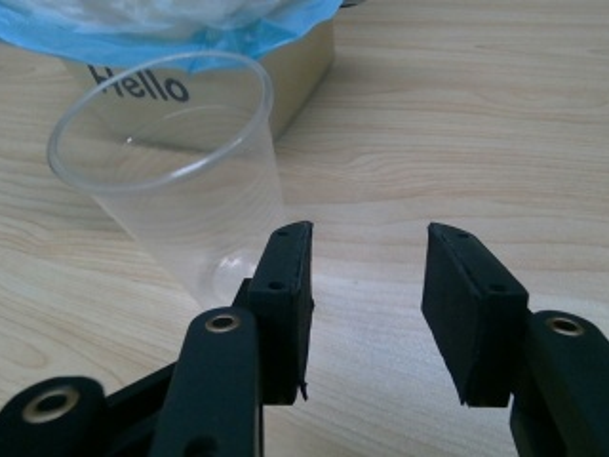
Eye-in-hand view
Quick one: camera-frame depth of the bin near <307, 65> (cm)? 27.2 cm from the camera.
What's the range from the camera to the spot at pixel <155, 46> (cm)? 19.2 cm from the camera.
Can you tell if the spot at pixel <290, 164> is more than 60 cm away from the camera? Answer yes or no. no
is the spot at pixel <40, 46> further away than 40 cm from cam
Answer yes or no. no
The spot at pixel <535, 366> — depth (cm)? About 6.3 cm.
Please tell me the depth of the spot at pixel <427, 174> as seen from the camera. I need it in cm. Maybe 22.4 cm.
